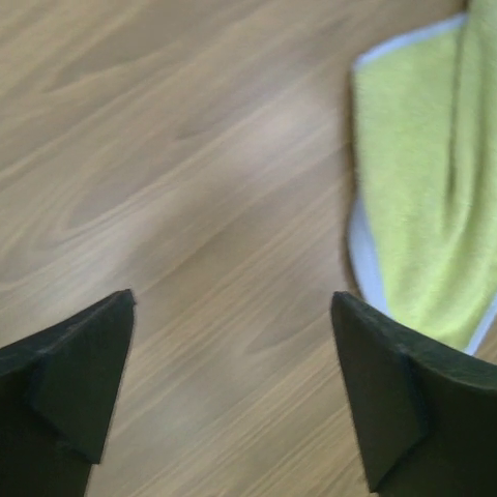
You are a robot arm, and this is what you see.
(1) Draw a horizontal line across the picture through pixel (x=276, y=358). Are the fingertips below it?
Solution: no
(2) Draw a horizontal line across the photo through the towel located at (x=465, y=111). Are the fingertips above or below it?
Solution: below
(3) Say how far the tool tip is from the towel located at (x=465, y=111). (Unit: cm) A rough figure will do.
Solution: approx. 26 cm
